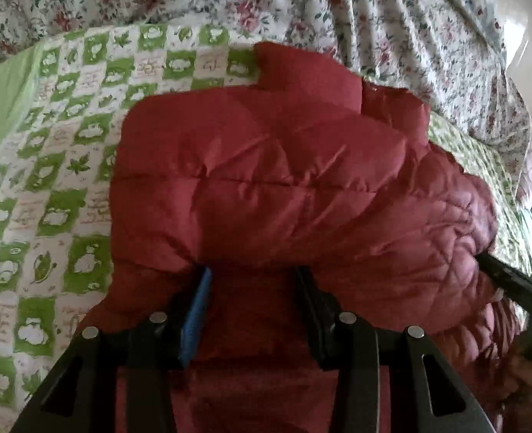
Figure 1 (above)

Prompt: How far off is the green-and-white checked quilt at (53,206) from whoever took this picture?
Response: 13.7 centimeters

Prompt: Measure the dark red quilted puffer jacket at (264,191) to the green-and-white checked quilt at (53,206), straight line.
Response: 17.7 centimeters

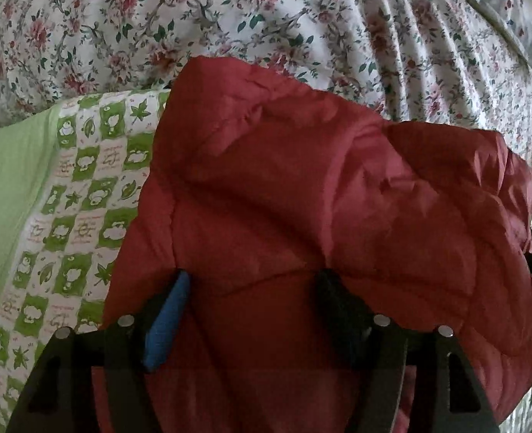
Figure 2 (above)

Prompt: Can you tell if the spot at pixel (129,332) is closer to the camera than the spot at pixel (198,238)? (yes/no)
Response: Yes

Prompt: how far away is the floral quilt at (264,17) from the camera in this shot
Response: 17.5 centimeters

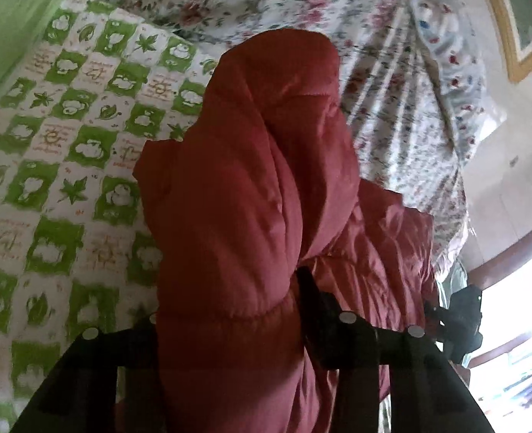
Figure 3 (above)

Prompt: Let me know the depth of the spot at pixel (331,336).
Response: 7.3 centimeters

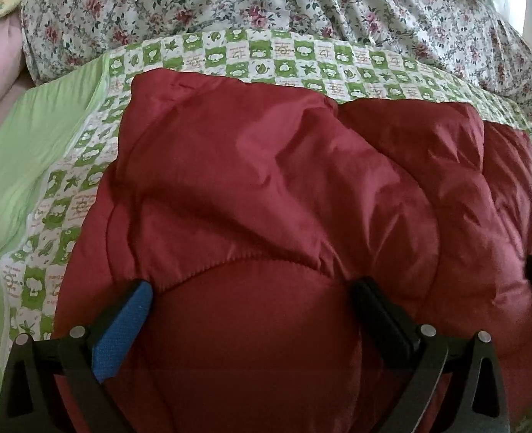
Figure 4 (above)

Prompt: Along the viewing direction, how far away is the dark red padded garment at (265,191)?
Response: 10.3 centimeters

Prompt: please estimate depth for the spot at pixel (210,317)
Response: 8.8 centimeters

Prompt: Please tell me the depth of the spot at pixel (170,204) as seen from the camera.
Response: 10.4 centimeters

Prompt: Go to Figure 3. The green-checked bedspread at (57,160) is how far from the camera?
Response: 13.7 centimeters

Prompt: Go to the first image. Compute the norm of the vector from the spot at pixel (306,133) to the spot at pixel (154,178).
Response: 8.1 centimeters

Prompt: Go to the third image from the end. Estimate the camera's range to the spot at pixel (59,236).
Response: 18.2 centimeters

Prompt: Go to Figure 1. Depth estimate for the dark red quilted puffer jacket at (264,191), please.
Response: 11.1 centimeters

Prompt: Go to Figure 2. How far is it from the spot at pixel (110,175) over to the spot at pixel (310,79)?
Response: 26.0 centimeters

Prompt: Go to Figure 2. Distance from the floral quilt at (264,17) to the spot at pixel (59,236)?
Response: 31.2 centimeters

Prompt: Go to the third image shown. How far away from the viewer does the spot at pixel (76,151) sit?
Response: 15.2 centimeters

